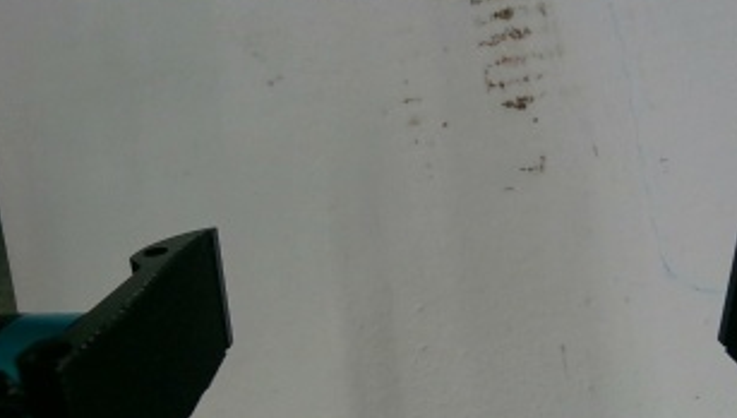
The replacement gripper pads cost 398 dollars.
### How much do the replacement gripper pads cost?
398 dollars

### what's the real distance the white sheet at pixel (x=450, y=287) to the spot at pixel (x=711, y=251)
0.146 m.

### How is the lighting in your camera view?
The lighting is rather dim and flat.

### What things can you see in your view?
Dark gripper fingers, a marked pale surface, a bit of teal

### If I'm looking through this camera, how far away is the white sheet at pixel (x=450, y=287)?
0.251 m.

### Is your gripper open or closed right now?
It's open.

